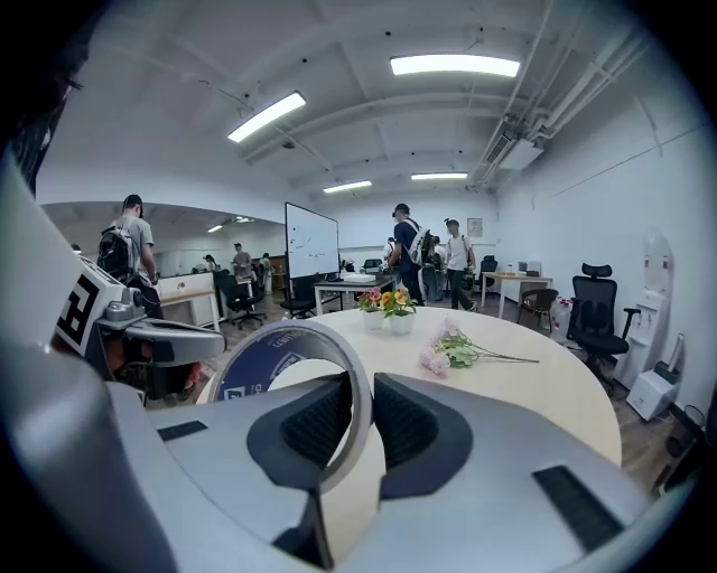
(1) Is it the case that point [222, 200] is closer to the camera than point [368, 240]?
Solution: yep
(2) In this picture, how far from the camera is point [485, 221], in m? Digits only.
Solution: 4.22
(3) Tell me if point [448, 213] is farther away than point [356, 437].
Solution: yep
